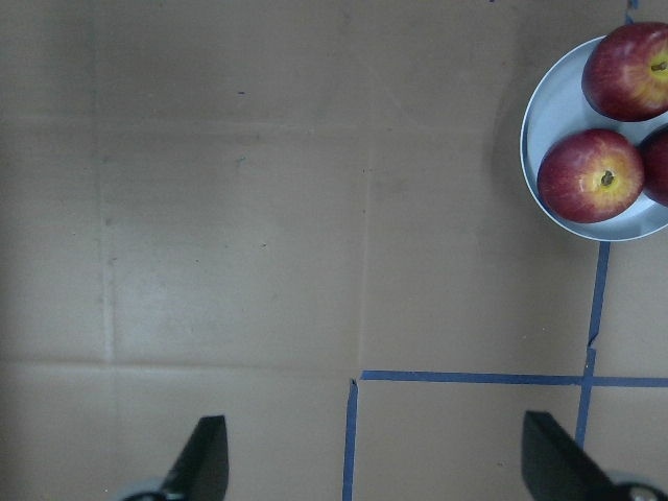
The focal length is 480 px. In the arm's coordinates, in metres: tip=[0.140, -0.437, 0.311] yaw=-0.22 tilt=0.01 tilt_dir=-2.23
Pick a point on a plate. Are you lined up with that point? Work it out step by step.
Plate: pixel (559, 112)
Where the gripper would land: (350, 278)
Gap right in the picture ≈ 0.194 m
Gap up in the picture ≈ 0.154 m
Picture right, in the arm's axes = (cos(yaw), sin(yaw)) = (cos(-0.22), sin(-0.22)) = (0.976, -0.218)
Picture up, in the arm's axes = (-sin(yaw), cos(yaw)) = (0.218, 0.976)
Move = gap right · picture right + gap up · picture up = 0.194 · (0.976, -0.218) + 0.154 · (0.218, 0.976) = (0.223, 0.108) m
Goal = tip + move = (0.140, -0.437) + (0.223, 0.108) = (0.363, -0.329) m
Length of the move = √(0.223² + 0.108²) = 0.248 m
Lined up (within 0.02 m)? 0.248 ≥ 0.02, so no
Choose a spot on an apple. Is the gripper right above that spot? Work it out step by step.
Apple: pixel (592, 171)
Where the gripper would land: (350, 278)
Gap right in the picture ≈ 0.196 m
Gap up in the picture ≈ 0.096 m
Picture right, in the arm's axes = (cos(yaw), sin(yaw)) = (cos(-0.22), sin(-0.22)) = (0.976, -0.218)
Picture up, in the arm's axes = (-sin(yaw), cos(yaw)) = (0.218, 0.976)
Move = gap right · picture right + gap up · picture up = 0.196 · (0.976, -0.218) + 0.096 · (0.218, 0.976) = (0.212, 0.051) m
Goal = tip + move = (0.140, -0.437) + (0.212, 0.051) = (0.352, -0.386) m
Length of the move = √(0.212² + 0.051²) = 0.218 m
Lined up (within 0.02 m)? 0.218 ≥ 0.02, so no
